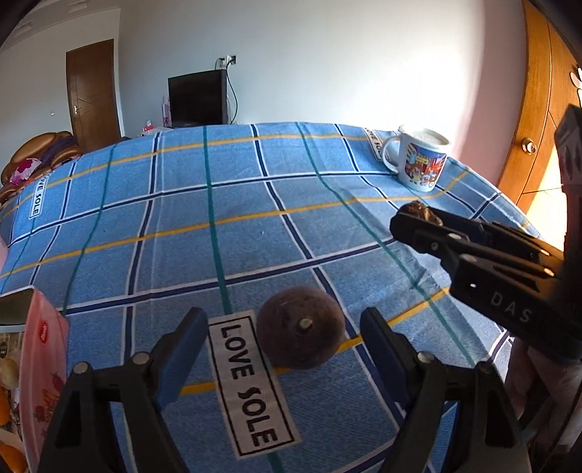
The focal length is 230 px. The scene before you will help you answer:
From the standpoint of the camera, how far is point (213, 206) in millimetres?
255

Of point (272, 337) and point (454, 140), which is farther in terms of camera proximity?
point (454, 140)

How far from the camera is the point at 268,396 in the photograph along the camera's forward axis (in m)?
0.110

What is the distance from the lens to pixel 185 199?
260 millimetres

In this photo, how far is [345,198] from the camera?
0.943ft

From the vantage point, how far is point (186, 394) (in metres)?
0.103

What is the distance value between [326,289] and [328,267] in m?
0.024

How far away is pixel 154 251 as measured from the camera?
0.619 feet

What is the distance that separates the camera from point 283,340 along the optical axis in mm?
106

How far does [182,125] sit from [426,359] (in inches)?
81.86

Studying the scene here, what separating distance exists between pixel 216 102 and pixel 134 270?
1.498 m

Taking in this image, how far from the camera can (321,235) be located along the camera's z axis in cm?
22.9

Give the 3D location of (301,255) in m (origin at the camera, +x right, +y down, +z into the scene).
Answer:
(0.009, 0.017, 0.204)

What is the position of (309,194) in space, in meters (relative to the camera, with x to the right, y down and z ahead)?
(0.024, -0.053, 0.288)

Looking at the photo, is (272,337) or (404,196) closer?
(272,337)

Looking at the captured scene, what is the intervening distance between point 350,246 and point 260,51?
1503 mm

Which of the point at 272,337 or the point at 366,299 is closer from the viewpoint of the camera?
the point at 272,337

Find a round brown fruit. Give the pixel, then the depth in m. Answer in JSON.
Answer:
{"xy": [300, 328], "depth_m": 0.105}
